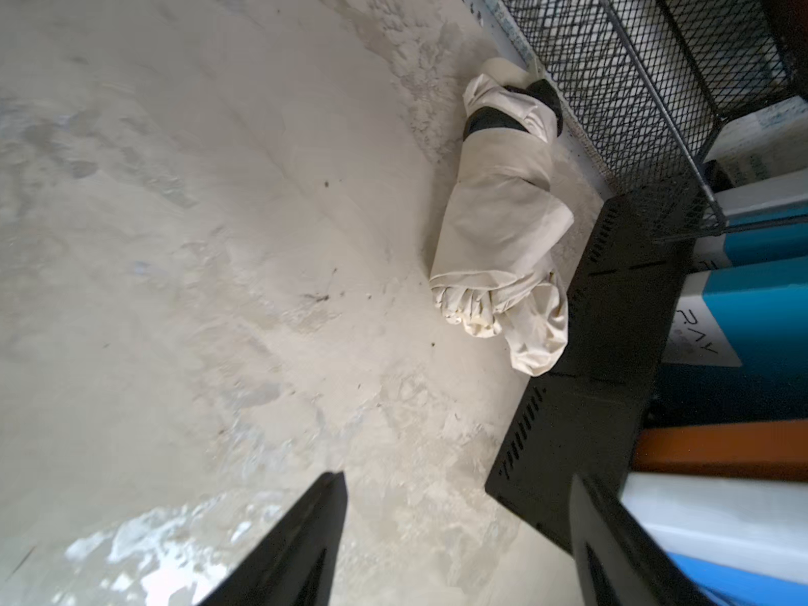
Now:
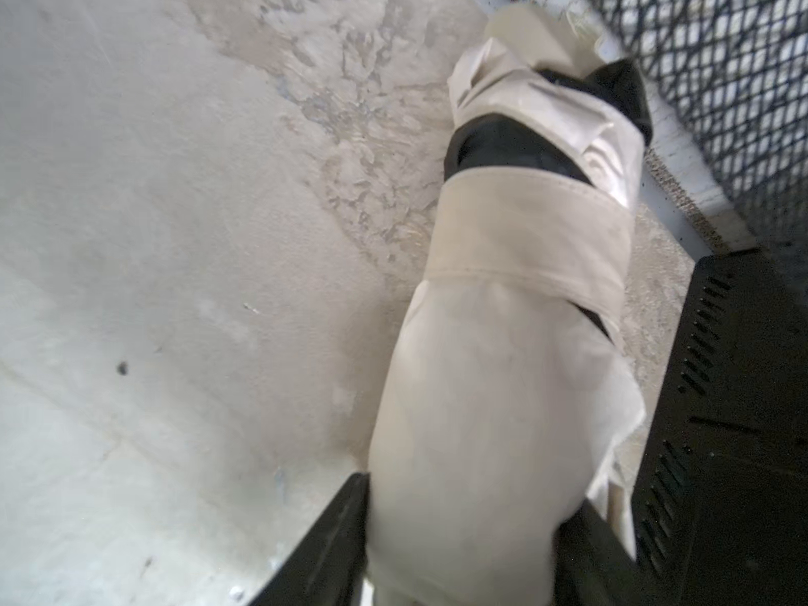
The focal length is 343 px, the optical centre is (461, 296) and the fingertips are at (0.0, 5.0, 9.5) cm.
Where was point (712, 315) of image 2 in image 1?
[608, 226]
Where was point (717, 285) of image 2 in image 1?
[612, 212]
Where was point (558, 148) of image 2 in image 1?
[513, 118]
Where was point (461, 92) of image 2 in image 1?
[470, 98]
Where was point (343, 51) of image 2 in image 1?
[420, 53]
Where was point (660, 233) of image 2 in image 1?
[583, 180]
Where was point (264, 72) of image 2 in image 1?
[384, 59]
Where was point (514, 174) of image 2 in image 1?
[494, 130]
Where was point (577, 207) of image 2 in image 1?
[522, 141]
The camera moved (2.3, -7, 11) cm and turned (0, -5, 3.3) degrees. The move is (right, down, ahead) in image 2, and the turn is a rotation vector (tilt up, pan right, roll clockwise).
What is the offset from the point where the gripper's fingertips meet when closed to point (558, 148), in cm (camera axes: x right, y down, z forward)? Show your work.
Same point in image 1: (513, 118)
Lens distortion: small, but non-square pixels can throw off triangulation
Depth: about 8.4 cm
Right of the camera: about 2.4 cm
Down from the camera: about -3.4 cm
Offset = (right, down, depth) - fingertips = (2.4, -3.4, 8.4) - (0.0, 5.0, 9.5) = (2.4, -8.4, -1.1) cm
Between the fingers? no
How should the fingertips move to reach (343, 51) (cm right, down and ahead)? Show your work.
Same point in image 1: (420, 53)
Lens distortion: small
With the camera's turn undone = (420, 53) rotated by (0, 5, -3.3) degrees = (436, 57)
Shift in x = 436 - 343 = 93 px
Pixels from centre = 436 - 461 = -25 px
Depth = (focal length * move right - pixels from centre * move ahead) / shift = (343 * 2.3 - (-25) * 11) / 93 = (788.9 - (-275)) / 93 = 1063.9 / 93 = 11.4 cm
Right of the camera: about -3.9 cm
Down from the camera: about -7.7 cm
Offset = (right, down, depth) - fingertips = (-3.9, -7.7, 11.4) - (0.0, 5.0, 9.5) = (-3.9, -12.7, 1.9) cm
Between the fingers? no
